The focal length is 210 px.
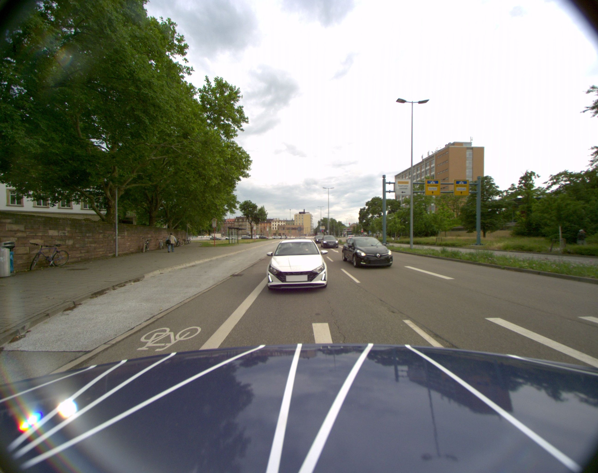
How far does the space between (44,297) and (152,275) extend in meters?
3.08

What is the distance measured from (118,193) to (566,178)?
160 feet

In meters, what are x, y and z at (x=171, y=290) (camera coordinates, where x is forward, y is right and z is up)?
(6.91, -4.21, -1.69)

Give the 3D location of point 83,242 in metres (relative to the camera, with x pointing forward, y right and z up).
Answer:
(11.16, -11.51, -0.22)

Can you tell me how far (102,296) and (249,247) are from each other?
2025cm

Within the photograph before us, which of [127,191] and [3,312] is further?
[127,191]

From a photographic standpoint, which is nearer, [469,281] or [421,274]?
[469,281]

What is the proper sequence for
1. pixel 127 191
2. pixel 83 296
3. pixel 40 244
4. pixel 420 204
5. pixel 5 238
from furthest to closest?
pixel 420 204 → pixel 127 191 → pixel 40 244 → pixel 5 238 → pixel 83 296

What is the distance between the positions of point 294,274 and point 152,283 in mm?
5846

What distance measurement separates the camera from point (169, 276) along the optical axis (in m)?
9.11

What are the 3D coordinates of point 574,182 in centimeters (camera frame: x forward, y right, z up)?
(2563, 3345, 688)

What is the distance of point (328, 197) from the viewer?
1898 inches

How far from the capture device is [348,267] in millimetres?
10743

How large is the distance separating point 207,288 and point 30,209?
53.9 metres

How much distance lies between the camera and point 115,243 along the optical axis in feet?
44.1

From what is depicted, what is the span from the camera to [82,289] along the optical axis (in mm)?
6340

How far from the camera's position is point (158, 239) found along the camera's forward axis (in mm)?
20701

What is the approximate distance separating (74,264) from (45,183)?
21.9 ft

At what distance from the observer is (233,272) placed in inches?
407

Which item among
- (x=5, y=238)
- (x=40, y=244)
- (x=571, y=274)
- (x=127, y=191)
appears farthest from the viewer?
(x=127, y=191)

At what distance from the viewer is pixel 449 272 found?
8.79m

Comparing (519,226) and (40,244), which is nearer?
(40,244)

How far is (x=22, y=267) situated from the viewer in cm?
828
